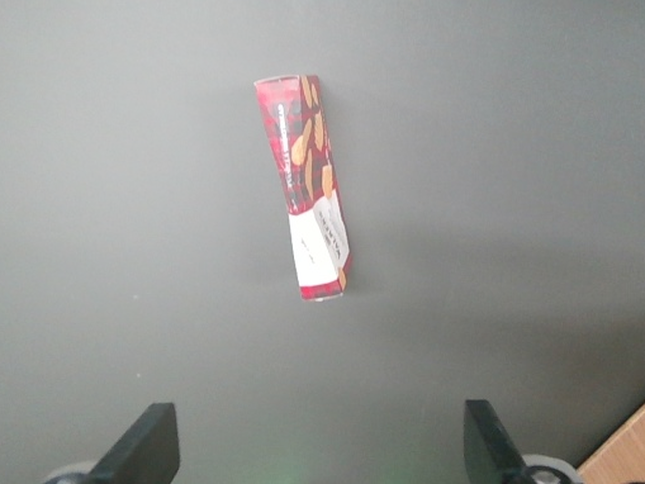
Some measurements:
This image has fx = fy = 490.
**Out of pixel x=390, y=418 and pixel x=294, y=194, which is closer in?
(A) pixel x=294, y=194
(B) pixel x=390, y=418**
(A) pixel x=294, y=194

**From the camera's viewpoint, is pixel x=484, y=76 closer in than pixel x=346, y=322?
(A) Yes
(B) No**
(A) Yes

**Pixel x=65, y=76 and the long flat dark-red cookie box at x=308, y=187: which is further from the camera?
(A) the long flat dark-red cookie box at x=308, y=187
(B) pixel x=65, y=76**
(B) pixel x=65, y=76

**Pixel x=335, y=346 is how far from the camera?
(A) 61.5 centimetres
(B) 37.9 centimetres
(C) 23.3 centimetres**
(A) 61.5 centimetres

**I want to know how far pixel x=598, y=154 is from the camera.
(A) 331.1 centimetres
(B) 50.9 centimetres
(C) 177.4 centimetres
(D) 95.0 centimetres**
(B) 50.9 centimetres

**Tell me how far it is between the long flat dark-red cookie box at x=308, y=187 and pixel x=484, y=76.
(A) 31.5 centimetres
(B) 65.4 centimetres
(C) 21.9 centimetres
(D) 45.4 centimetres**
(C) 21.9 centimetres

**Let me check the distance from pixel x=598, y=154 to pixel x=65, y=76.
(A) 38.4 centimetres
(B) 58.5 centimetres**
(B) 58.5 centimetres

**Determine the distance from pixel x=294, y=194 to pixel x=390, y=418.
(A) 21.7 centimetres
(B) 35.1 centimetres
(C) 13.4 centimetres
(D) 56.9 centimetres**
(B) 35.1 centimetres

